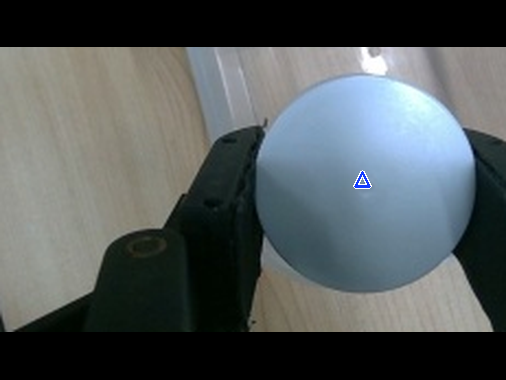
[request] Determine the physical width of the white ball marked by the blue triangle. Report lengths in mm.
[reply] roughly 40 millimetres
